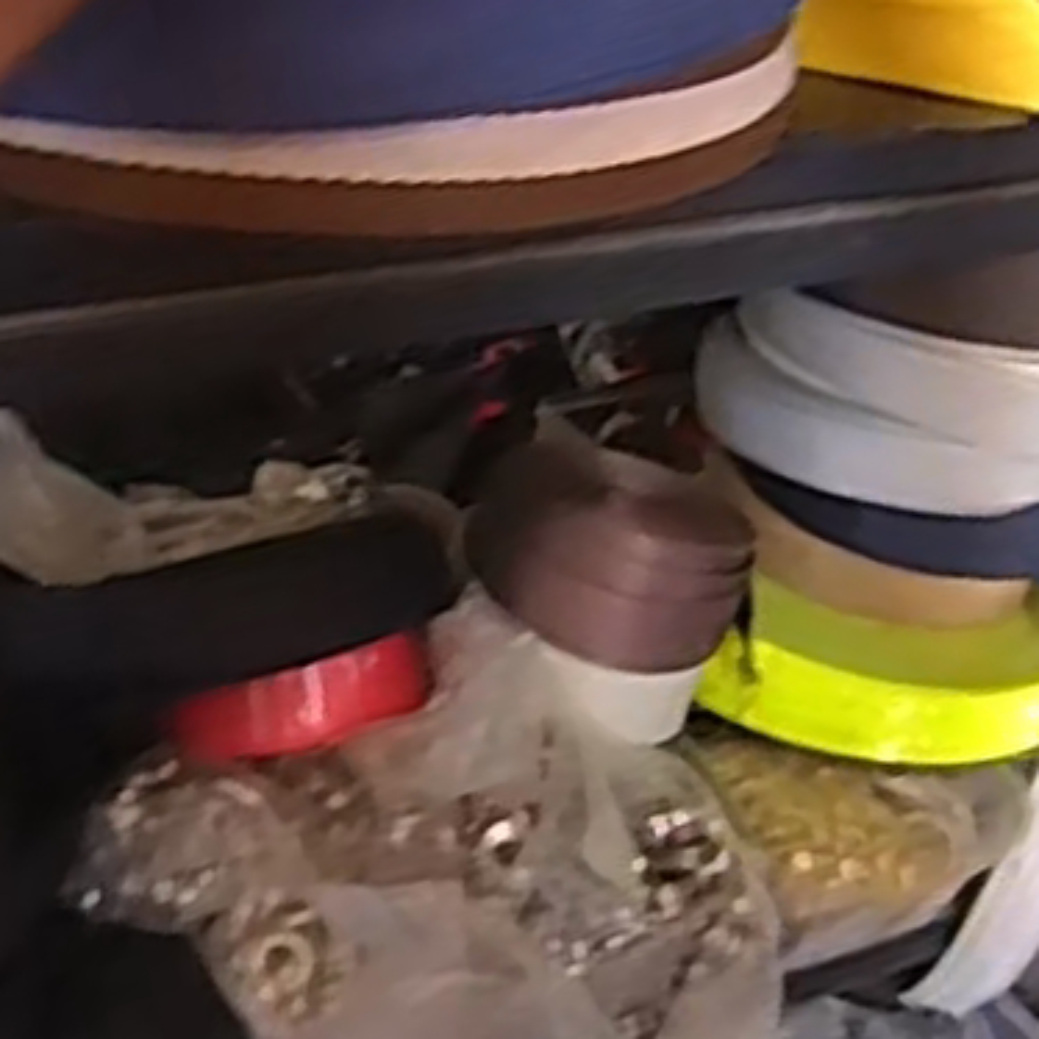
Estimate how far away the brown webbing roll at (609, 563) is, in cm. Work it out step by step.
Opposite edges: (472, 506), (740, 605)
Real size ≈ 8.9 cm
Size in pixels = √((740 - 472)² + (605 - 506)²) = 286 px
Focal length ≈ 1740 px
Depth = focal length × real size / size in pixels = 1740 × 8.9 / 286 = 54.1 cm
